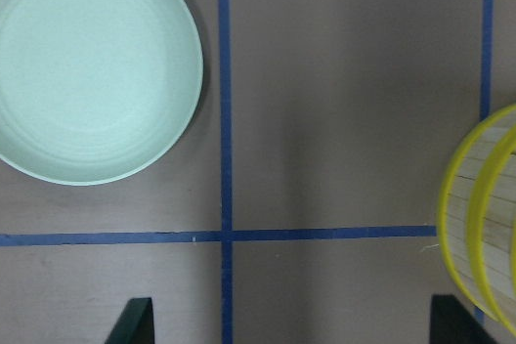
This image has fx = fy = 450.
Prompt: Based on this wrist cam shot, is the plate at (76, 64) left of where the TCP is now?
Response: Yes

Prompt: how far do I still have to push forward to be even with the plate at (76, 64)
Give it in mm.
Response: Roughly 239 millimeters.

